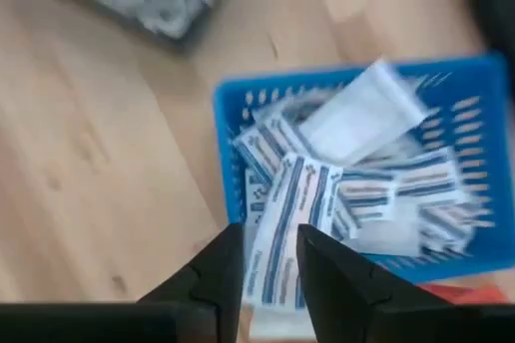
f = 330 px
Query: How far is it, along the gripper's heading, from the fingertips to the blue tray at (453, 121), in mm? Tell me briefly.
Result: About 93mm.
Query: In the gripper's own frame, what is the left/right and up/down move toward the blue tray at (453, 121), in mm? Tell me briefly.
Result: Roughly 114mm to the right and 22mm up.
